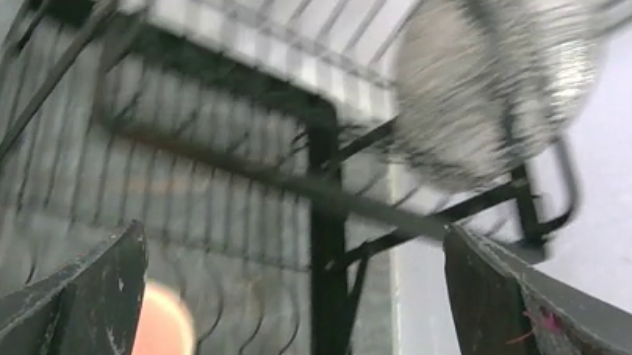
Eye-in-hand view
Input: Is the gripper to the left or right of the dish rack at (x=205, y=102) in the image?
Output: Right
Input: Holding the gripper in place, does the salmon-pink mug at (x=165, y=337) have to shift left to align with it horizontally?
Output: Nope
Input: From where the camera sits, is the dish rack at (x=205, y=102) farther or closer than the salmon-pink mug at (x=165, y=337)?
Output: Farther
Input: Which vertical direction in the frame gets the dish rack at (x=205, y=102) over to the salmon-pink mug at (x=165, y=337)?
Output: Down
